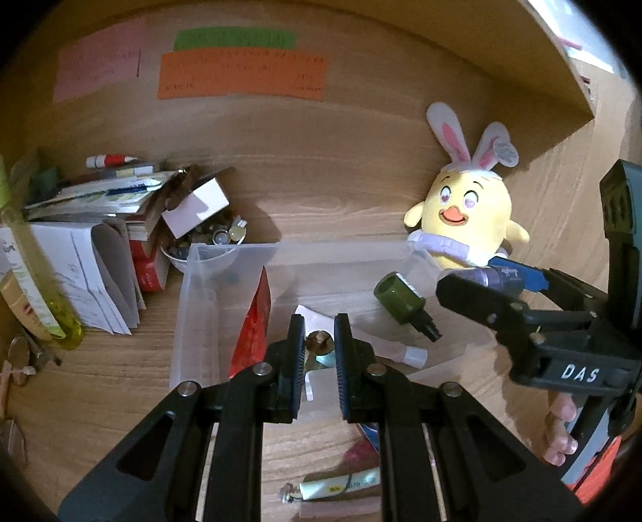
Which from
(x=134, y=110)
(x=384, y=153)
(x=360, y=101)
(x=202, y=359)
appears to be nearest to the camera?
(x=202, y=359)

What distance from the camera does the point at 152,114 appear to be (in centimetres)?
20.7

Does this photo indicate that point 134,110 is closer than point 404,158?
Yes

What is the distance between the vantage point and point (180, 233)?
0.23m

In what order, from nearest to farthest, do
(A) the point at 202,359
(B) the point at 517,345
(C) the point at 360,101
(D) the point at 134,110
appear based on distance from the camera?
(B) the point at 517,345, (A) the point at 202,359, (D) the point at 134,110, (C) the point at 360,101

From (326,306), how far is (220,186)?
0.18 metres

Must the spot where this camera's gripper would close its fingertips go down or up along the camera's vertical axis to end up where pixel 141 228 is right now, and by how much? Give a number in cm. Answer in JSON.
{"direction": "up", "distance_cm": 6.4}

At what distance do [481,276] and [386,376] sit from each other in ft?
0.33

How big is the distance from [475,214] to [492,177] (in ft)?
0.23

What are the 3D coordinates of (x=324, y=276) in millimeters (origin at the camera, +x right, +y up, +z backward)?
(5, -19, -280)

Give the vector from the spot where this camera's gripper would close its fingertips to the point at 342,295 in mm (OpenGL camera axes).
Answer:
(28, -10, -170)

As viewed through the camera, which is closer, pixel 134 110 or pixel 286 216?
pixel 134 110

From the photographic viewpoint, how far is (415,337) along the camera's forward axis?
26.0 centimetres

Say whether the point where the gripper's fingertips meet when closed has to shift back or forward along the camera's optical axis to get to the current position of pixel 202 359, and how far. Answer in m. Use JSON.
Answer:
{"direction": "forward", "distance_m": 0.034}

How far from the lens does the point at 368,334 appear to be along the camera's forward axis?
0.794 feet

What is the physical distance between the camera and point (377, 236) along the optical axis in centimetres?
43.5

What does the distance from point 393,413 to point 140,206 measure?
21.5 centimetres

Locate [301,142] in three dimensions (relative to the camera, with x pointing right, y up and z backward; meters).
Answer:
(-0.024, 0.153, -0.298)

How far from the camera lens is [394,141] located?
0.33 m

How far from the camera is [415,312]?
0.823 feet

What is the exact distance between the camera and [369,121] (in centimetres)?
30.3

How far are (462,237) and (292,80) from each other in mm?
306

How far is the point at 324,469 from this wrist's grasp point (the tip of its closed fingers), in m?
0.13

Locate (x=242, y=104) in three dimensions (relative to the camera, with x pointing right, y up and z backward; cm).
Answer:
(-9.4, 18.6, -24.3)

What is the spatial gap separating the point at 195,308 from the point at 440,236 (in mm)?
314

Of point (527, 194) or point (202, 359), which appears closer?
point (202, 359)

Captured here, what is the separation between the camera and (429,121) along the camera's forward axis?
1.038 ft
